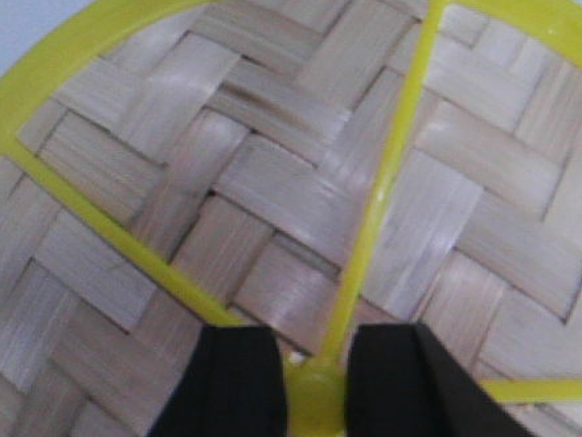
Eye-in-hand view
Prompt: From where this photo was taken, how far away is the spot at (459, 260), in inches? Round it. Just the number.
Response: 6

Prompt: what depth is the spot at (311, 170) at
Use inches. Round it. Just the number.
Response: 6

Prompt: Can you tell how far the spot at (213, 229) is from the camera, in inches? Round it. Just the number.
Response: 6

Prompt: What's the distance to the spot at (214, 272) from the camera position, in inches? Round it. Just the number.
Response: 6

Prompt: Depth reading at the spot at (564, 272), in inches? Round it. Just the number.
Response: 6

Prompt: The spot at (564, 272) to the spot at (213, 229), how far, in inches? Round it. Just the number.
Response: 3

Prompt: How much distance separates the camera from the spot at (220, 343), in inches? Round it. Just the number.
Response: 4

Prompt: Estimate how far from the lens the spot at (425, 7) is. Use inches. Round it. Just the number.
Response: 7

